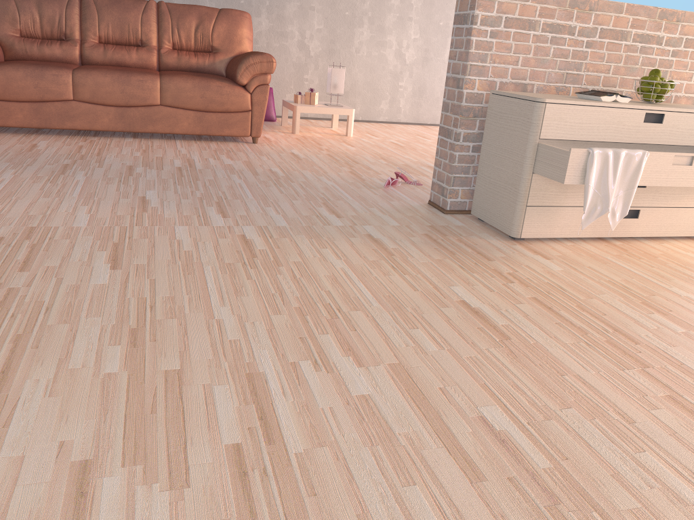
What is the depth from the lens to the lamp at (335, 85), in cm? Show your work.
Edges: (340, 65), (337, 104)
Physical span across the view ≈ 34.9 cm
Span in pixels = √((340 − 337)² + (104 − 65)²) = 39 px
Focal length ≈ 600 px
Depth = focal length × physical span ÷ span in pixels = 600 × 34.9 ÷ 39 = 536.9 cm
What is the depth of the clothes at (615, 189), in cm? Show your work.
Edges: (613, 148), (613, 230)
Physical span across the view ≈ 33.3 cm
Span in pixels = 230 − 148 = 82 px
Depth = focal length × physical span ÷ span in pixels = 600 × 33.3 ÷ 82 = 243.7 cm
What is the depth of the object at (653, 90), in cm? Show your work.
Edges: (634, 88), (674, 89)
Physical span across the view ≈ 18.6 cm
Span in pixels = √((674 − 634)² + (89 − 88)²) = 40 px
Depth = focal length × physical span ÷ span in pixels = 600 × 18.6 ÷ 40 = 279.0 cm
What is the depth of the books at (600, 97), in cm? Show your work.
Edges: (575, 93), (631, 99)
Physical span across the view ≈ 25.3 cm
Span in pixels = √((631 − 575)² + (99 − 93)²) = 56 px
Depth = focal length × physical span ÷ span in pixels = 600 × 25.3 ÷ 56 = 271.1 cm
